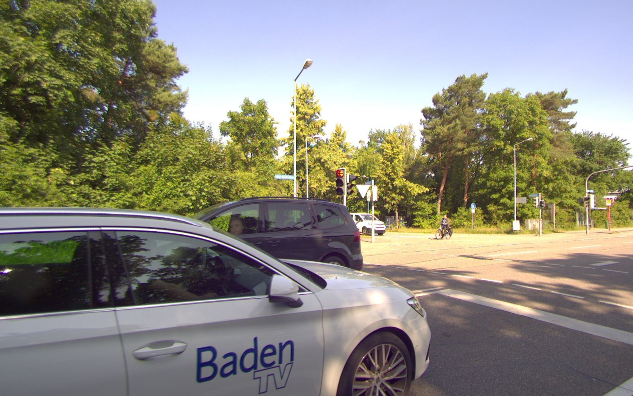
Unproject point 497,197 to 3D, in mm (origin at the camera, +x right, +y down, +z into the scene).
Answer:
(20109, -28, 38224)

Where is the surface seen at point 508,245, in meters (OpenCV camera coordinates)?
(8.86, 2.10, 15.87)

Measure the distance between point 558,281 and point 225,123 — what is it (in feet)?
89.9

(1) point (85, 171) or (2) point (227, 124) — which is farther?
(2) point (227, 124)

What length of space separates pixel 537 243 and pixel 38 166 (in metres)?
23.2

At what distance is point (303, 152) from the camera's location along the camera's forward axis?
99.8ft

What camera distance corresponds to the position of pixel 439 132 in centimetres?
3691

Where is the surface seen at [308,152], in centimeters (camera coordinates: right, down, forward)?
(-76, -391, 3106)

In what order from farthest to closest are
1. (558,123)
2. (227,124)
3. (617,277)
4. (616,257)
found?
1. (558,123)
2. (227,124)
3. (616,257)
4. (617,277)

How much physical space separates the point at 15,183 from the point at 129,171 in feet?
12.5

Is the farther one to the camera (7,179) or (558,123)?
(558,123)

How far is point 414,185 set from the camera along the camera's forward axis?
128ft

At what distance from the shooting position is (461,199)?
42316mm

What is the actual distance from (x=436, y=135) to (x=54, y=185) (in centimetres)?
3382

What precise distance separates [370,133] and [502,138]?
24.6 m

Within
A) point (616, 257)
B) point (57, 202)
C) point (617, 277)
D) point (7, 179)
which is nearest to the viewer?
point (617, 277)

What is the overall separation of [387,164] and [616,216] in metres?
31.8

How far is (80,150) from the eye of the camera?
16.4 m

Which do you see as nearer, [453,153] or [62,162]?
[62,162]

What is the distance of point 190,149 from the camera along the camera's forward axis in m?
16.0

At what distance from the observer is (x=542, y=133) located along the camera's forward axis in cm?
3646

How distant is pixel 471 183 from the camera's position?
49000 millimetres

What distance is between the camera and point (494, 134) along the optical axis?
3703 cm
